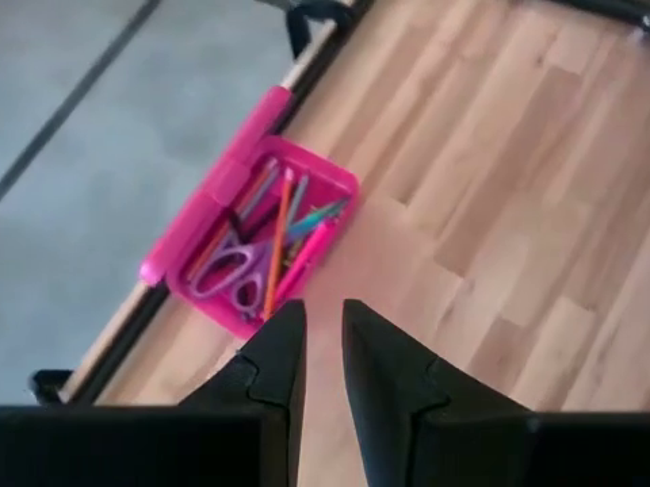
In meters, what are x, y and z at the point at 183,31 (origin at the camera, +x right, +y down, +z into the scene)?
(-0.583, -0.872, 1.760)

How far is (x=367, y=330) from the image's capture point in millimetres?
87

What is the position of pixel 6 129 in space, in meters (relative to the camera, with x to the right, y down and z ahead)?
(-1.311, -0.472, 1.689)

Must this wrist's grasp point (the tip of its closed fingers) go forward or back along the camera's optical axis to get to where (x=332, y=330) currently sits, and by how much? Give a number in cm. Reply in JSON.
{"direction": "forward", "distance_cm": 36.5}

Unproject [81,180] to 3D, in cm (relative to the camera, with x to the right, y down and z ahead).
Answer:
(-90.8, -23.6, 156.4)

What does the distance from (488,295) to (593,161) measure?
196 millimetres

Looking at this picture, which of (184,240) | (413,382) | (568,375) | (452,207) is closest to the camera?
(413,382)

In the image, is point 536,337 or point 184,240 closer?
point 184,240

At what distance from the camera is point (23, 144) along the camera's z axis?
165.4 cm

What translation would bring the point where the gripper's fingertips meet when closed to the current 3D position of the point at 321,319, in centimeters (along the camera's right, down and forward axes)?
(-0.6, 6.3, 37.0)

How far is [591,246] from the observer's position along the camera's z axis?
0.478 meters

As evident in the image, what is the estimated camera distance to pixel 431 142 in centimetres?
53.7

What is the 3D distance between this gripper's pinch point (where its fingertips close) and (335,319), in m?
0.374

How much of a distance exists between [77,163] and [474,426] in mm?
1847

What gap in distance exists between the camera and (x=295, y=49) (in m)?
0.626

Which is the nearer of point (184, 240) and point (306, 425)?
point (184, 240)

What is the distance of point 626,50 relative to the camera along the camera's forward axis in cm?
54.9

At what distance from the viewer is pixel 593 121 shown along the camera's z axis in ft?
1.721

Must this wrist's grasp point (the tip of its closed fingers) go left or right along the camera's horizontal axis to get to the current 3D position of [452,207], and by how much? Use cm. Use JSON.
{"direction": "right", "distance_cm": 14.2}

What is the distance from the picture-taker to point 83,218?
1.509 metres

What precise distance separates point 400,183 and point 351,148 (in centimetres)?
7.6

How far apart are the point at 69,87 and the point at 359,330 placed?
6.774ft

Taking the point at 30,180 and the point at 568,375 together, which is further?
the point at 30,180

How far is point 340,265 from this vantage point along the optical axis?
1.635ft

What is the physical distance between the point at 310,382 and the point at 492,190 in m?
0.293

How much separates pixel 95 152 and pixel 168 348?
139.6 cm

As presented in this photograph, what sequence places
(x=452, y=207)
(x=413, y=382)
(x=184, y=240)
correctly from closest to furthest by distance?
(x=413, y=382), (x=184, y=240), (x=452, y=207)
